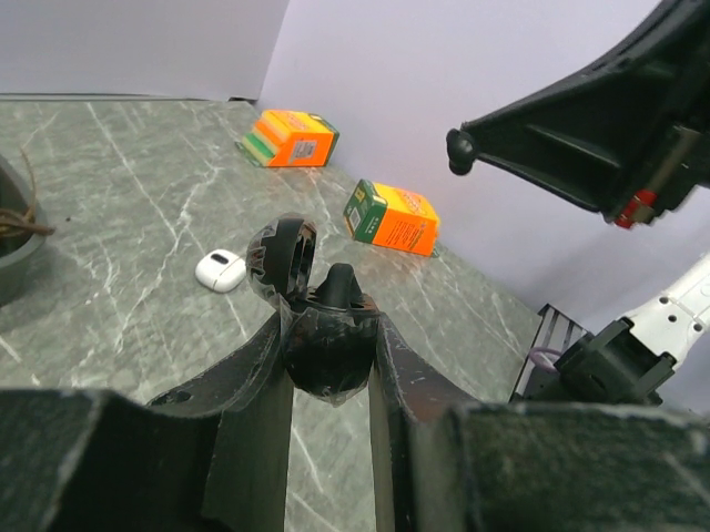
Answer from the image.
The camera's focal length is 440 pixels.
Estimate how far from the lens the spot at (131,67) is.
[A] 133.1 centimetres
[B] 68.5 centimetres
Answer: B
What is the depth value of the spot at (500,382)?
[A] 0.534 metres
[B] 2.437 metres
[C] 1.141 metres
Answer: A
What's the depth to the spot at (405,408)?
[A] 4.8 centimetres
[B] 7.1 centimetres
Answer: B
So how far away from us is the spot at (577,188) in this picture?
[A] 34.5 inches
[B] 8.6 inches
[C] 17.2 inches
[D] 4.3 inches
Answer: B
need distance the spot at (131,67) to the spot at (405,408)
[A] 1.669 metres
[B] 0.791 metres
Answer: B
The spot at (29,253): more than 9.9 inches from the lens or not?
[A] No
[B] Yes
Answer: B
